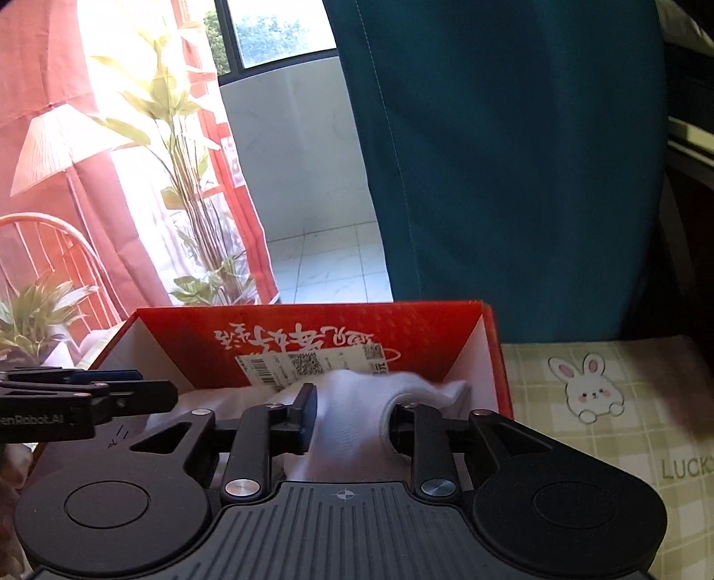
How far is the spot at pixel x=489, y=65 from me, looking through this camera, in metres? About 0.173 m
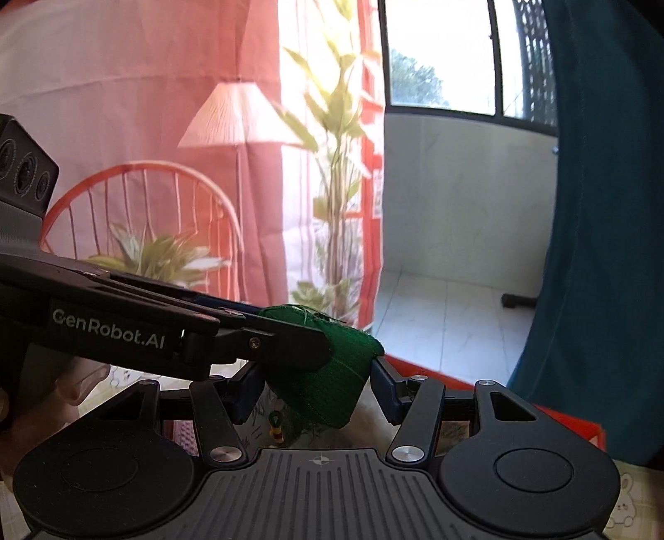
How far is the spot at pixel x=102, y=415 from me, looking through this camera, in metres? About 0.064 m
